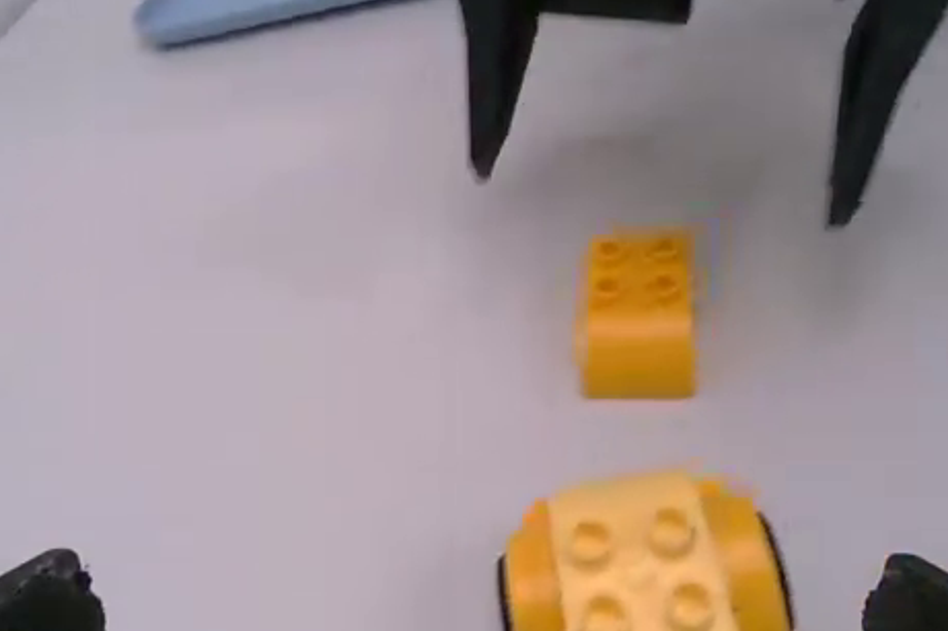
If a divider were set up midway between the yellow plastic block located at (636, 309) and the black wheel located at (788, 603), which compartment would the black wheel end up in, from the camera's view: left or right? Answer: right
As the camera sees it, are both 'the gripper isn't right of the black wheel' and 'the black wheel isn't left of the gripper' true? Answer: yes
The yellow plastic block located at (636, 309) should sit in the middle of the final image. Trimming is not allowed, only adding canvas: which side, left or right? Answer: right
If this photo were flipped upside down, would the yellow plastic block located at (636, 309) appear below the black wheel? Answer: yes
